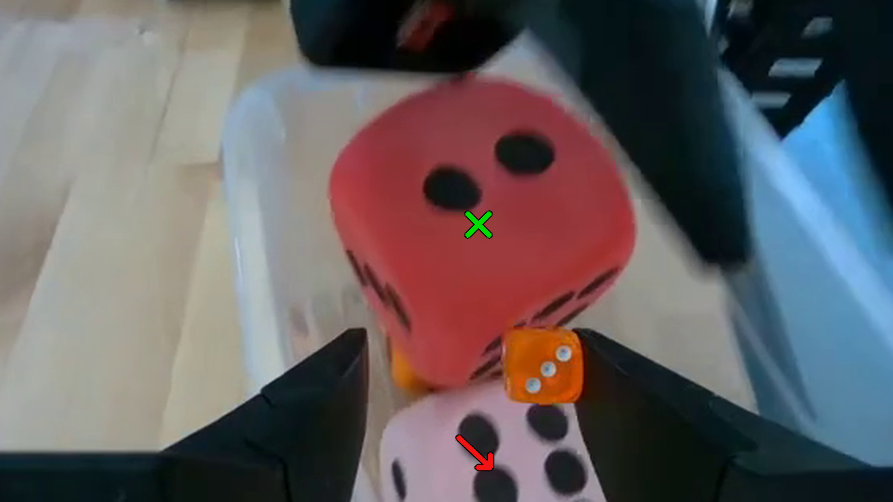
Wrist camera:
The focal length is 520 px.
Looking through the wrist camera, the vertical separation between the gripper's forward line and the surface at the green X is 0.015 meters up.
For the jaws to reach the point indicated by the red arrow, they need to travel 0.017 meters right, 0.079 meters down and 0.055 meters forward.
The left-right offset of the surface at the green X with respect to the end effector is 0.008 meters right.
